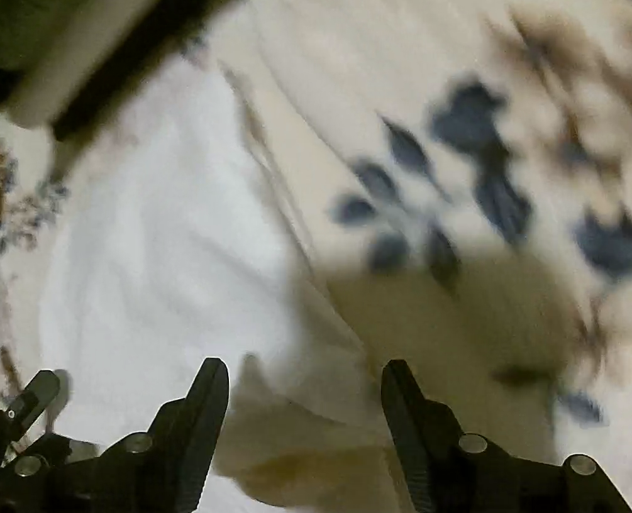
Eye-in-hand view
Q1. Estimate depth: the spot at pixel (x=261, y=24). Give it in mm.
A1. The spot at pixel (x=261, y=24) lies at roughly 167 millimetres from the camera.

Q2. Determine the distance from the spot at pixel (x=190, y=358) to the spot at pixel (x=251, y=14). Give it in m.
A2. As the crow flies, the spot at pixel (x=190, y=358) to the spot at pixel (x=251, y=14) is 0.182 metres.

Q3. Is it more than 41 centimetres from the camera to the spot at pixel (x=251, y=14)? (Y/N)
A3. N

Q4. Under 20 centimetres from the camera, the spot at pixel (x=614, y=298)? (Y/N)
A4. Y

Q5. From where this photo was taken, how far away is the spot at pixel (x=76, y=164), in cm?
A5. In camera coordinates, the spot at pixel (x=76, y=164) has a depth of 25.4 centimetres.

